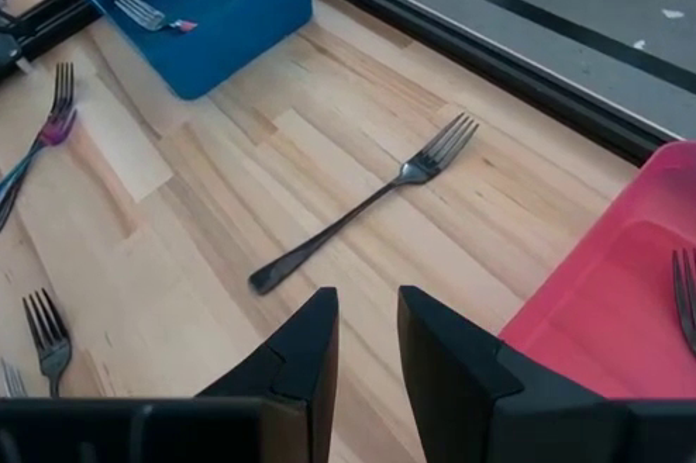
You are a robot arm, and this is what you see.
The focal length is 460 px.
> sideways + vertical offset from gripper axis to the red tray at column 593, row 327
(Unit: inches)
right by 5.8 inches; down by 3.8 inches
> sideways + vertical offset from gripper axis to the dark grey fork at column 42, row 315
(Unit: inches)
left by 9.3 inches; down by 5.3 inches
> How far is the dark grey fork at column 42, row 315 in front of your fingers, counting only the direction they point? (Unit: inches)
8.4 inches
